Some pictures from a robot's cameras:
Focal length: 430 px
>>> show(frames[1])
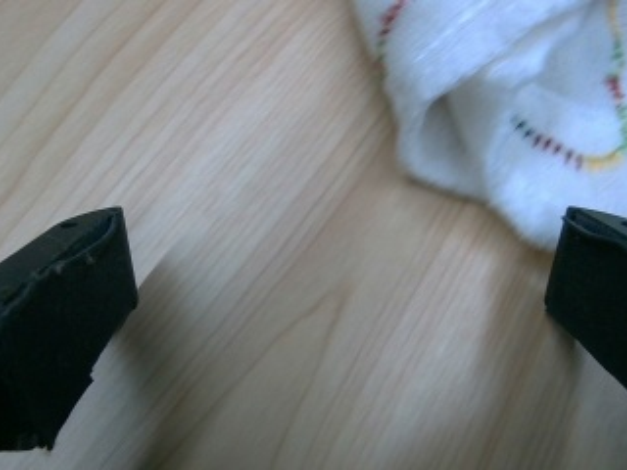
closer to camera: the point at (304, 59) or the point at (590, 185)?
The point at (590, 185)
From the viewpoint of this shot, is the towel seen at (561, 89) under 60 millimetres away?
No
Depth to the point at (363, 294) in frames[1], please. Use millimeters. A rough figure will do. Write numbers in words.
Ninety-six millimetres
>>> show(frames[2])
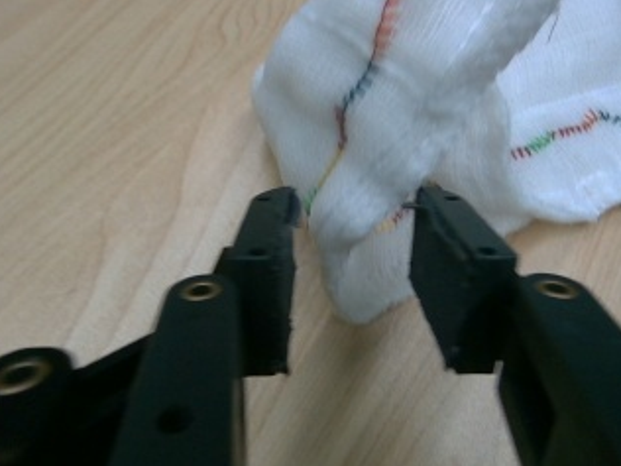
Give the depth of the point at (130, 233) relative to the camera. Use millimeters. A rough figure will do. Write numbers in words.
One hundred forty-six millimetres
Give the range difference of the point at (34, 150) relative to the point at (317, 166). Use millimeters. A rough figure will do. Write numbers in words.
Forty-five millimetres
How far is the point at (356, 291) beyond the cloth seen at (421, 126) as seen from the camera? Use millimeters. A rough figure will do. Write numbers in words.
Thirty-five millimetres
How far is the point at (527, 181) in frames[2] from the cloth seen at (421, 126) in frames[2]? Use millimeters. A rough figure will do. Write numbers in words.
Sixty-nine millimetres
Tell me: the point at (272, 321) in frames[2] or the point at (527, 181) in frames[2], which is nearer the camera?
The point at (272, 321) in frames[2]
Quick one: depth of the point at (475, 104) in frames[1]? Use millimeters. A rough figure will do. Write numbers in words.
One hundred five millimetres
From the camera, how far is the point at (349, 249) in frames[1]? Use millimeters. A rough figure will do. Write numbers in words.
One hundred millimetres
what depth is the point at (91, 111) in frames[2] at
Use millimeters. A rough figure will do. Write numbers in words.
One hundred seventy-one millimetres
